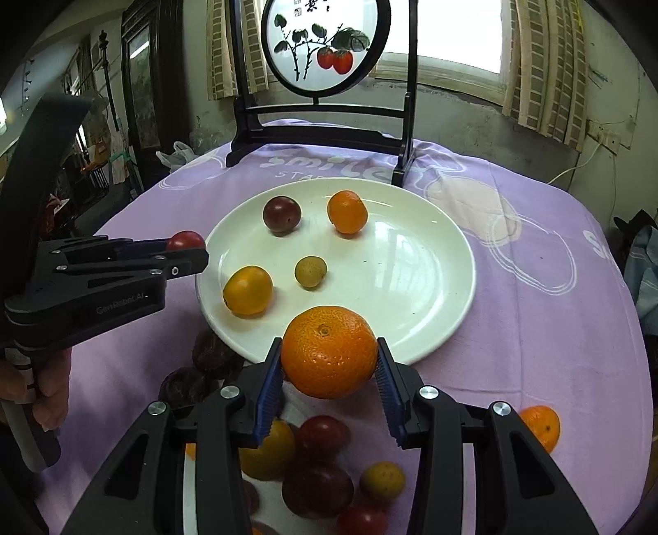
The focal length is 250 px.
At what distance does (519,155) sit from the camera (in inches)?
27.41

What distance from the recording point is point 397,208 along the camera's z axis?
0.281 m

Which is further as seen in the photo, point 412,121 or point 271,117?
point 271,117

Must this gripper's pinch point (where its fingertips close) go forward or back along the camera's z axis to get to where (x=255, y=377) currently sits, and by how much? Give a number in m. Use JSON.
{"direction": "back", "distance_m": 0.044}

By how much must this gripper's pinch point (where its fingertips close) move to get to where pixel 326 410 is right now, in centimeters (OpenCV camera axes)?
(-0.4, 5.2, 2.7)

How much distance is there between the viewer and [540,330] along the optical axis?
0.177 metres

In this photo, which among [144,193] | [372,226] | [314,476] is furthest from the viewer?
[144,193]

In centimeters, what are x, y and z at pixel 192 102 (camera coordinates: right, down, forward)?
(-83.9, -108.3, 109.1)

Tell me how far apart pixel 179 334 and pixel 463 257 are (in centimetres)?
26.7

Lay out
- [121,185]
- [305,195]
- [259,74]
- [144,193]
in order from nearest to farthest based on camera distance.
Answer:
[305,195]
[144,193]
[259,74]
[121,185]

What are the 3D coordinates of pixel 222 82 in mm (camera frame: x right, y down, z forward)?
(-449, -825, 746)

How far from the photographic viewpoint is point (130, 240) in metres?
0.140

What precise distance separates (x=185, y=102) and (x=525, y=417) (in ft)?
5.970

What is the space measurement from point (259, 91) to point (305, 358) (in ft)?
4.343

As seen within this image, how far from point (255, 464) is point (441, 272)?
8.43 inches

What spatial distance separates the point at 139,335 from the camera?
0.636 feet

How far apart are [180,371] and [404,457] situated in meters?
0.167

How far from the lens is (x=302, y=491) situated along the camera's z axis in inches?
3.79

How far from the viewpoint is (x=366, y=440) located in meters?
0.141

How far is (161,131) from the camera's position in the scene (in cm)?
103.7

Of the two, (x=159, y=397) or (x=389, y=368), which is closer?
(x=389, y=368)

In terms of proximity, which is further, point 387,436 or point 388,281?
point 388,281

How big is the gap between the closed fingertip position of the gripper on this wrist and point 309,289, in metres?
0.098

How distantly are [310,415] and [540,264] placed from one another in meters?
0.300

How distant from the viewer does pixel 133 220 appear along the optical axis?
32.7 cm

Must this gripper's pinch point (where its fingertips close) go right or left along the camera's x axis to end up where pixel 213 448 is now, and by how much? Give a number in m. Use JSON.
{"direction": "left", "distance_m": 0.031}

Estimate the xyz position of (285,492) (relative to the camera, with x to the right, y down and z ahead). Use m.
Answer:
(-0.024, 0.115, 0.100)
